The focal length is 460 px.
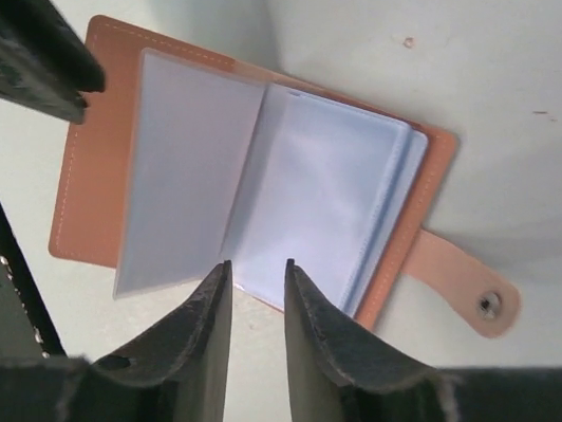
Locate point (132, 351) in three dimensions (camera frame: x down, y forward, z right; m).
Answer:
(0.025, 0.078, -0.026)

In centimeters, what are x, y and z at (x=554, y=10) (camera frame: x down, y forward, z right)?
(-7.3, 17.0, 9.9)

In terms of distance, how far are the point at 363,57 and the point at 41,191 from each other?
19.5 cm

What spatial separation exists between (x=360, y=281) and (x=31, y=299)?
0.209 meters

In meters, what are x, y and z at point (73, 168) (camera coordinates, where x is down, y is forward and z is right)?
(-0.017, 0.181, -0.084)

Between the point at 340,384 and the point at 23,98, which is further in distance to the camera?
the point at 23,98

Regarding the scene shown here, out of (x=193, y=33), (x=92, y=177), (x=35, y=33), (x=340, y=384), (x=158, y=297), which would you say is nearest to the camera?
(x=340, y=384)

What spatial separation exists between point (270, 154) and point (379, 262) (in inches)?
2.73

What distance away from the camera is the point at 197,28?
0.213 m

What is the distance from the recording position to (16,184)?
10.45 inches

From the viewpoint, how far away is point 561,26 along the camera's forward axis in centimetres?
17.0

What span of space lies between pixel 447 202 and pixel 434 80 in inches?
1.96

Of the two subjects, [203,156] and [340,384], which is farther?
[203,156]

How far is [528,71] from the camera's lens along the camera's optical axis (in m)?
0.176

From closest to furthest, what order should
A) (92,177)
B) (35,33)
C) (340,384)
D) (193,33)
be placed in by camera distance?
(340,384), (35,33), (92,177), (193,33)

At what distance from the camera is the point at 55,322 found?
278 millimetres

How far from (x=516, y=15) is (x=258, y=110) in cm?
10.7

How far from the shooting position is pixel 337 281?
212mm

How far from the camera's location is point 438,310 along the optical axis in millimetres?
202

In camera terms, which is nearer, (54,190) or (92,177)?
(92,177)

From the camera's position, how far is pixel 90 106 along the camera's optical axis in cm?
17.4

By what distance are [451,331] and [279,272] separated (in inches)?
3.23

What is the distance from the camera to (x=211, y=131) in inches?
7.54
